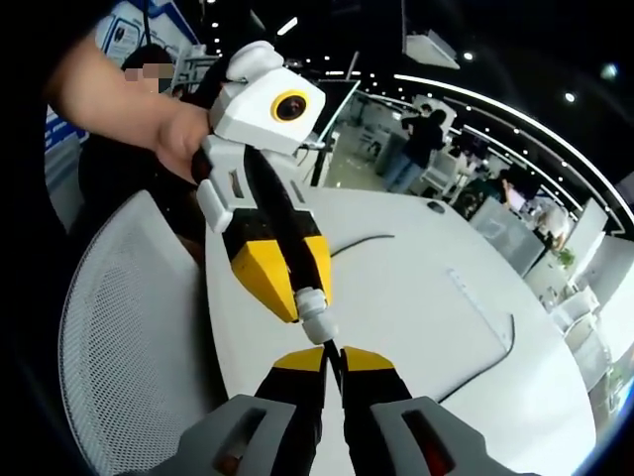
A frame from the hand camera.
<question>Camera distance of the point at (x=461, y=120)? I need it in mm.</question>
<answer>3515 millimeters.</answer>
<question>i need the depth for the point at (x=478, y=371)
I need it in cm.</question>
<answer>Depth: 28.8 centimeters.</answer>
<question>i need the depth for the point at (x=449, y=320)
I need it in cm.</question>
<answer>It's about 38.4 centimeters away.</answer>
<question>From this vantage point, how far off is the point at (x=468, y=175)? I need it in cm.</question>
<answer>It's roughly 286.3 centimeters from the lens.</answer>
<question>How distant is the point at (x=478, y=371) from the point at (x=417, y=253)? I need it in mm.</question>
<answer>They're about 364 millimeters apart.</answer>
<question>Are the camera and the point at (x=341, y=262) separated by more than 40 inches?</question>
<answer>nope</answer>
